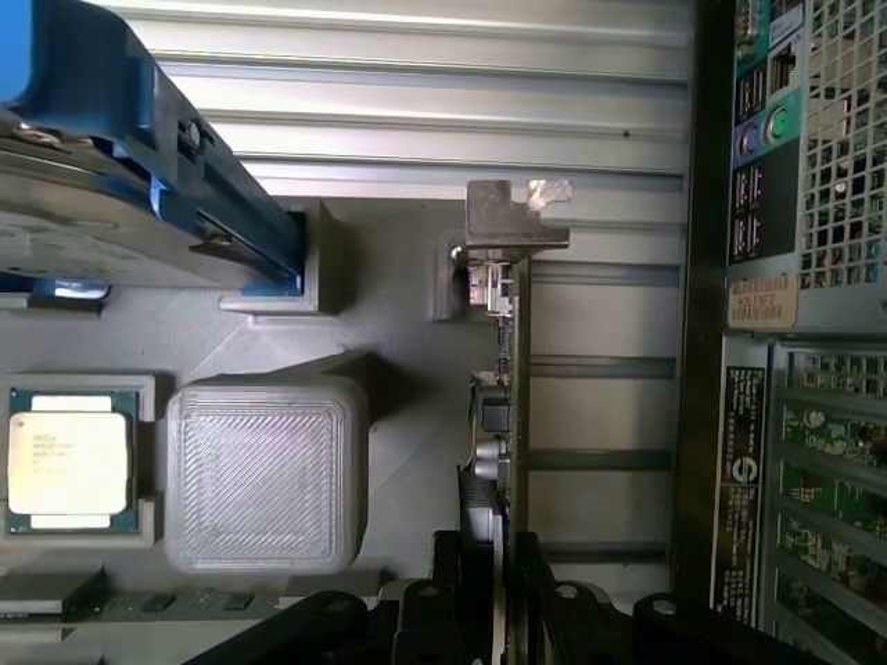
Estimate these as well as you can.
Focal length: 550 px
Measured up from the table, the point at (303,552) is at 145 mm.
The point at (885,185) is 92 mm above the table.
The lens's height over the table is 224 mm.
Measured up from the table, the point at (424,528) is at 0 mm.
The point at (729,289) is 24 mm above the table.
